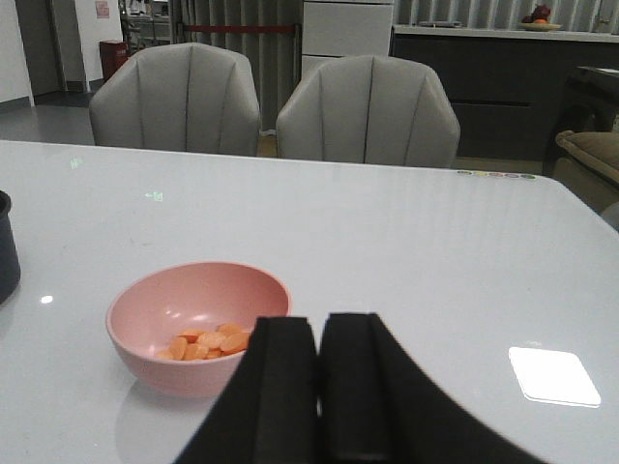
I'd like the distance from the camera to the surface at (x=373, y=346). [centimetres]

9.8 centimetres

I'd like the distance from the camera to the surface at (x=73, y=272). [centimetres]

51.2 centimetres

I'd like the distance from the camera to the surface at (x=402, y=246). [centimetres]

60.1 centimetres

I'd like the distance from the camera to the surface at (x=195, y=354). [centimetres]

37.6 centimetres

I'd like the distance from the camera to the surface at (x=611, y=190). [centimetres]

130.9 centimetres

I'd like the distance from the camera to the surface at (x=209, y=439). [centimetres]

7.4 centimetres

